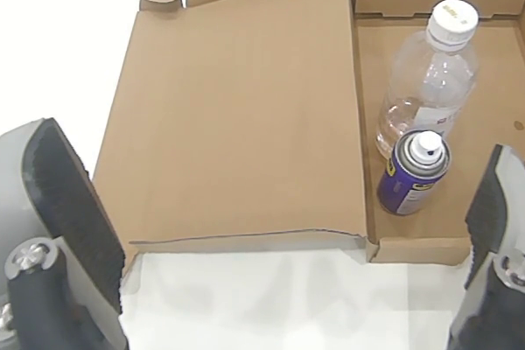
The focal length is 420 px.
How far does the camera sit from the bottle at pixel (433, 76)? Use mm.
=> 303 mm
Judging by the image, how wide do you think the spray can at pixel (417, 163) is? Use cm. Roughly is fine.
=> 4 cm
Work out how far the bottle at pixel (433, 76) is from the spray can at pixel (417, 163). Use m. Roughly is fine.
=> 0.06 m
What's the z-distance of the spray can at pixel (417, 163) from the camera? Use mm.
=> 312 mm
